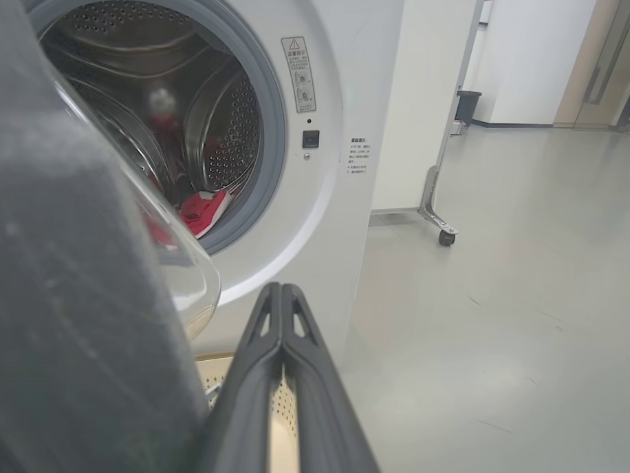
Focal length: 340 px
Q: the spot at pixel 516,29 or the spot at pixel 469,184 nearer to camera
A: the spot at pixel 469,184
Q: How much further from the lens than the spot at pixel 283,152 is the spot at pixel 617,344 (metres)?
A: approximately 0.39 m
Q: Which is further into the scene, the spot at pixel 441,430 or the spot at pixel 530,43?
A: the spot at pixel 530,43
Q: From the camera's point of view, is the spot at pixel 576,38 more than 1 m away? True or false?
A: true
